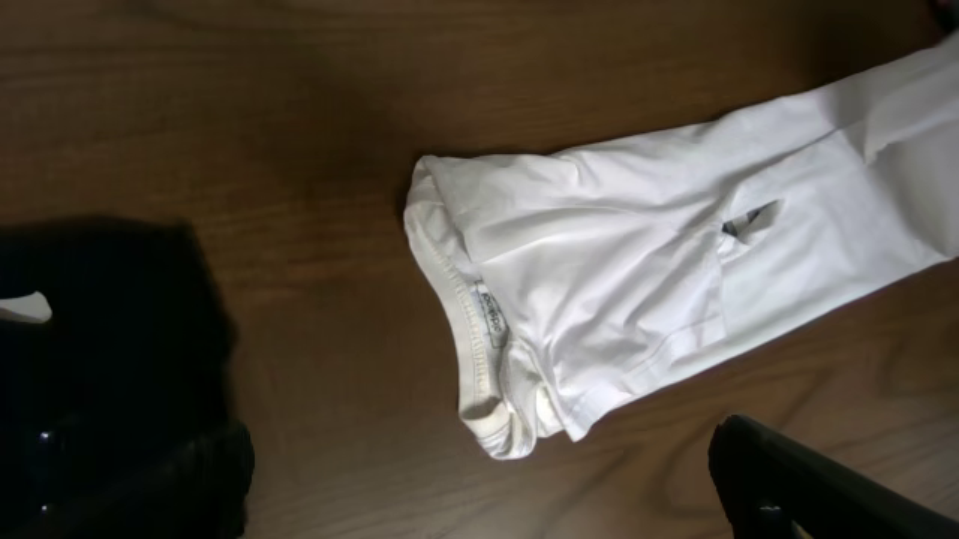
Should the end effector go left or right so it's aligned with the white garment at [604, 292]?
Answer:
Right.
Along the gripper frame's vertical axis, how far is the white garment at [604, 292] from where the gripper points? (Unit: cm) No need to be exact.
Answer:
Down: 11 centimeters.
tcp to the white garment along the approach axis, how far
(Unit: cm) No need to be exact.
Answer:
~26 centimeters.
